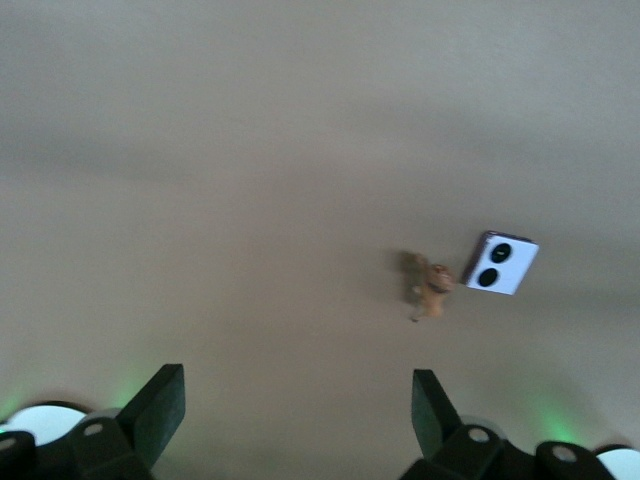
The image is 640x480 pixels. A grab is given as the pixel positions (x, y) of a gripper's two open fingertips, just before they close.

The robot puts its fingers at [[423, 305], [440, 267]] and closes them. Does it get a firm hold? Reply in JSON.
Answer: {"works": false, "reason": "too_narrow"}

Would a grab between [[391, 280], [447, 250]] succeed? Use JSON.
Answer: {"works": false, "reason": "slips"}

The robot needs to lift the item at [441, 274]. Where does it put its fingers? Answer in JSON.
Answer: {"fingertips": [[407, 303], [460, 274]]}

